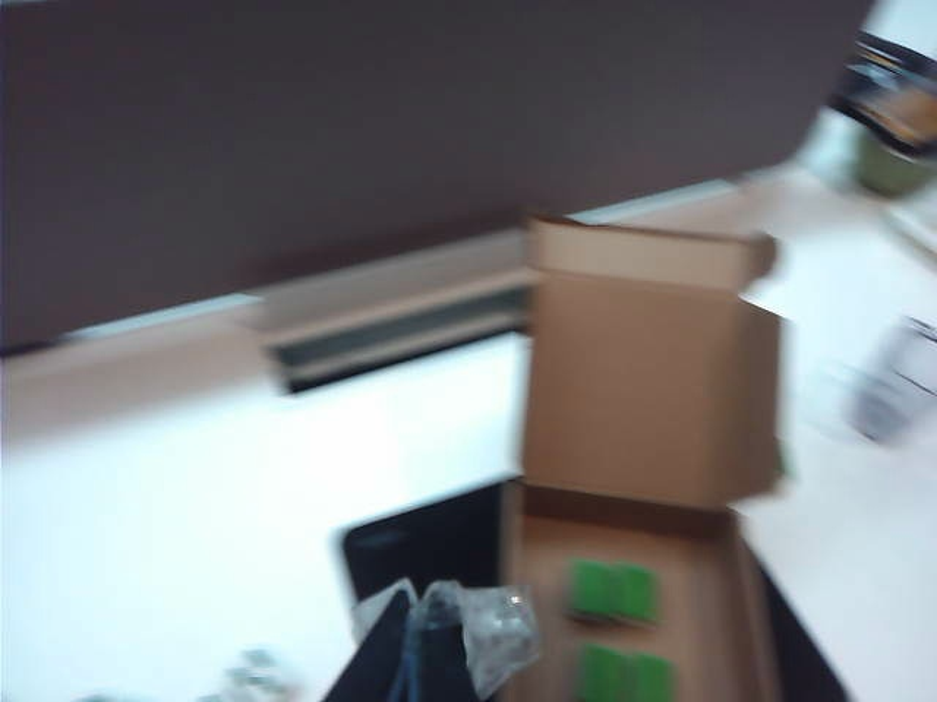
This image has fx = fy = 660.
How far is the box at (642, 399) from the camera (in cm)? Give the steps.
Real span ≈ 36.9 cm
Edge pixels: (642, 650), (643, 230)
Span in the image = √((643 - 642)² + (650 - 230)²) = 420 px
Distance = focal length × real span / span in the image = 660 × 36.9 / 420 = 58.0 cm
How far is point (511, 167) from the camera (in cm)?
73.9
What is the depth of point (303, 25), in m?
0.522
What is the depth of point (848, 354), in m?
0.786
